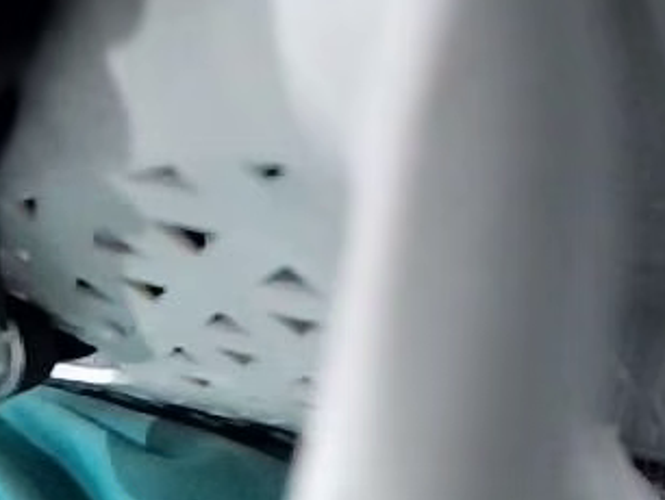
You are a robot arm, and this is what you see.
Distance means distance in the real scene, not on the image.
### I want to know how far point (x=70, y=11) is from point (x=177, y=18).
1.2cm.

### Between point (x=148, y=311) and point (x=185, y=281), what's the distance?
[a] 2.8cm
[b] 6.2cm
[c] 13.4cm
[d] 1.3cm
d

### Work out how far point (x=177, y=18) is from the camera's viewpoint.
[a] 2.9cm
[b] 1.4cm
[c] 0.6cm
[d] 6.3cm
d

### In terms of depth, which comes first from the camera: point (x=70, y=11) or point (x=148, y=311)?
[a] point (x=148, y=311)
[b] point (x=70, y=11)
b

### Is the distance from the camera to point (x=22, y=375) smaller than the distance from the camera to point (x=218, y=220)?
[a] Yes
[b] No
b

